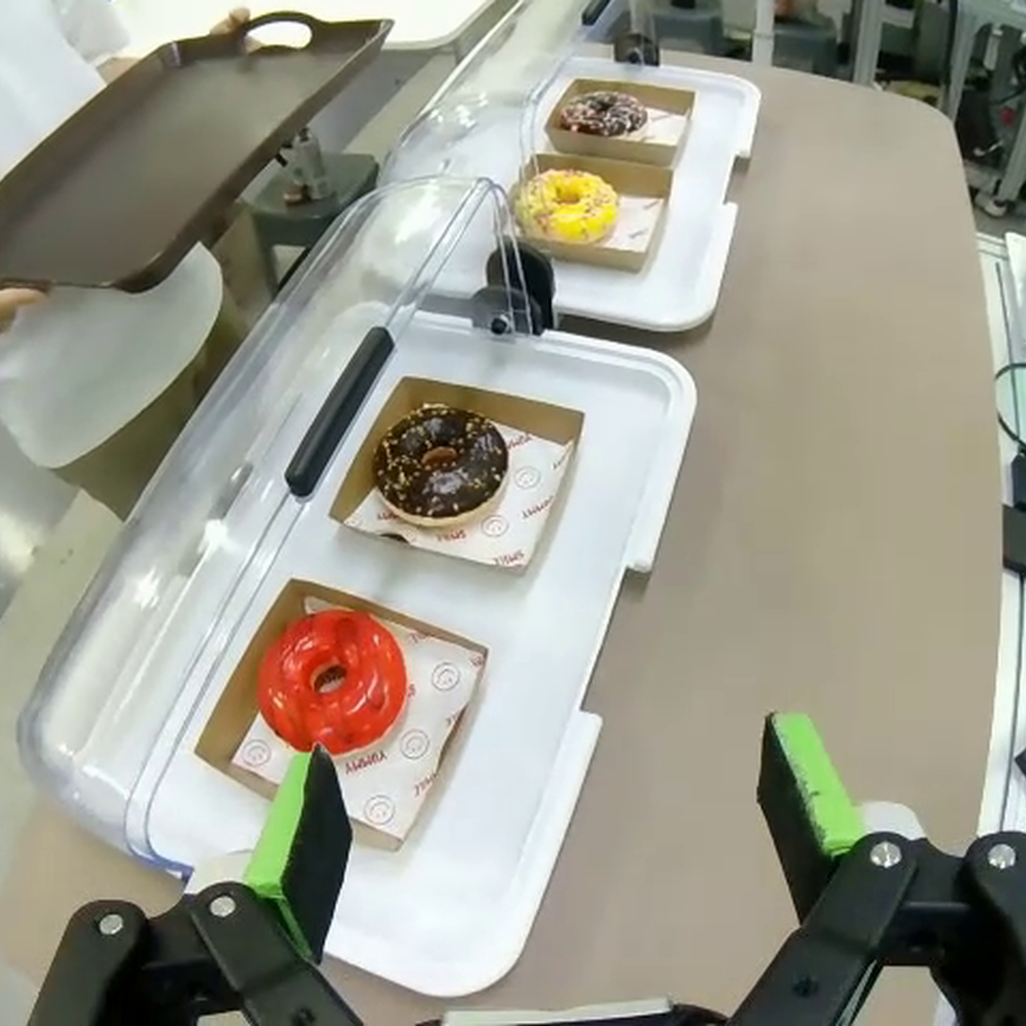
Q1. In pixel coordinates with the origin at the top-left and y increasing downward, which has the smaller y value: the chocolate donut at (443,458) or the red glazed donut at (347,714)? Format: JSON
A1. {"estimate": "the chocolate donut"}

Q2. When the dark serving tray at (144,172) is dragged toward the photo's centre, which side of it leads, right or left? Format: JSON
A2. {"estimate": "right"}

